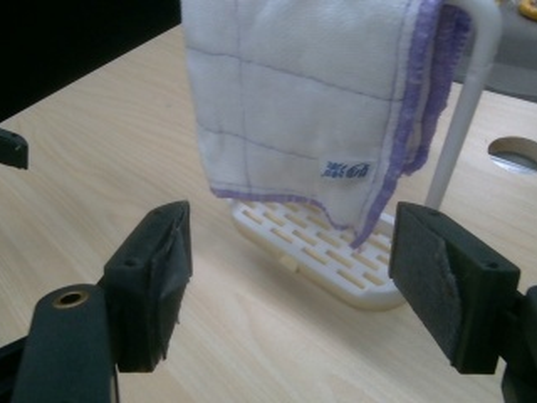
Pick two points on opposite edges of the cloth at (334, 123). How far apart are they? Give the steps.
Real size ~ 13.0 cm
Endpoints: (197, 123), (435, 123)
Apparent size = 435 - 197 = 238 px
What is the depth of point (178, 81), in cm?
49.4
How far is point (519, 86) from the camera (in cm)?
134.1
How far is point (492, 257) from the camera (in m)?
0.07
